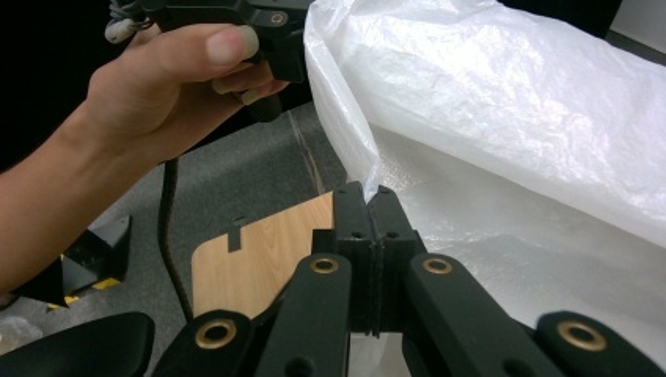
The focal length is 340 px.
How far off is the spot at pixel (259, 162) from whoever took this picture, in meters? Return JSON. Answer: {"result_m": 1.567}
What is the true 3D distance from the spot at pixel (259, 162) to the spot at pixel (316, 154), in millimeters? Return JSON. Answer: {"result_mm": 268}
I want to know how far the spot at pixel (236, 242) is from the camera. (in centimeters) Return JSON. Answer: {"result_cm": 52.0}
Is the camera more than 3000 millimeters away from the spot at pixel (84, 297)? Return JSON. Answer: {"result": false}
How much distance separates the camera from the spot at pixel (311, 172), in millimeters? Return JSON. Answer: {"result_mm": 1454}
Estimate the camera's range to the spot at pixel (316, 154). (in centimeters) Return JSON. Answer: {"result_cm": 151.7}
